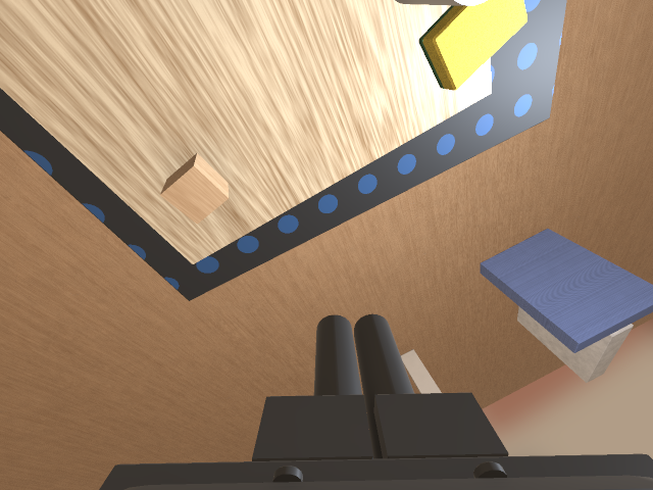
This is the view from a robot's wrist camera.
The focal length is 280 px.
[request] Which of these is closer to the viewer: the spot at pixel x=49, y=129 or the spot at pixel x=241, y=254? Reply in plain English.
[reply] Of the spot at pixel x=49, y=129 and the spot at pixel x=241, y=254, nearest the camera position is the spot at pixel x=49, y=129.
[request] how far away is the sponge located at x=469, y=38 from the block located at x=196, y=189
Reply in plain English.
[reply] The distance from the block located at x=196, y=189 to the sponge located at x=469, y=38 is 11.7 in.
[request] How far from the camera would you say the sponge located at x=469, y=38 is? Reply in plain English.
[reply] Measured from the camera, the sponge located at x=469, y=38 is 10.6 in away.
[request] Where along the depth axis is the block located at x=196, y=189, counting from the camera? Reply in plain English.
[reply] In this image, the depth of the block located at x=196, y=189 is roughly 10.1 in.
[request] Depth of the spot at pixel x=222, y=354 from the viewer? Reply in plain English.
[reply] Along the camera's viewing axis, the spot at pixel x=222, y=354 is 64.0 in out.
